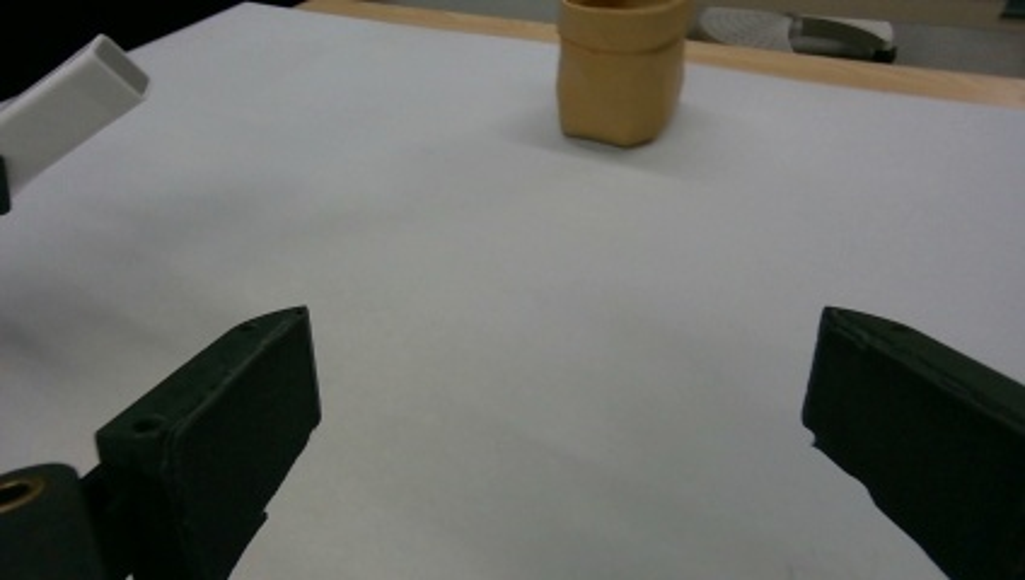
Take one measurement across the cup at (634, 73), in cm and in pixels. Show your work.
True size ~ 6.8 cm
Endpoints: (557, 73), (682, 73)
Size in the image = 682 - 557 = 125 px
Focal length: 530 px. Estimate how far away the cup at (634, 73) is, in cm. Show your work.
Depth = focal length * true size / size in the image = 530 * 6.8 / 125 = 28.8 cm
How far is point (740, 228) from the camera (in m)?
0.25
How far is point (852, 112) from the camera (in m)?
0.31
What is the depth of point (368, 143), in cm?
33.2
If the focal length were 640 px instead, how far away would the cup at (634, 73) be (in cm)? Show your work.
Depth = focal length * true size / size in the image = 640 * 6.8 / 125 = 34.8 cm
